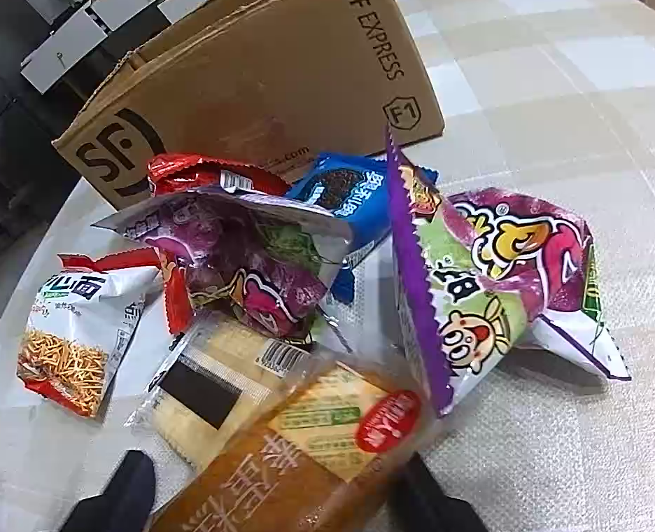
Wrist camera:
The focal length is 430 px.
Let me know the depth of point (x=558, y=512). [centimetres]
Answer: 9.1 centimetres
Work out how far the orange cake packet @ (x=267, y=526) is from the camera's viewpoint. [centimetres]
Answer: 8.0 centimetres
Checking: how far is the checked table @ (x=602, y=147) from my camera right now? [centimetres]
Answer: 16.8 centimetres
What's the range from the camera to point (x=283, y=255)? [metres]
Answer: 0.130 metres
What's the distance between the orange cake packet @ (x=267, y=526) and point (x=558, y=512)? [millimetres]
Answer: 79 millimetres
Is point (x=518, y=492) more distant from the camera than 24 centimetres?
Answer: No
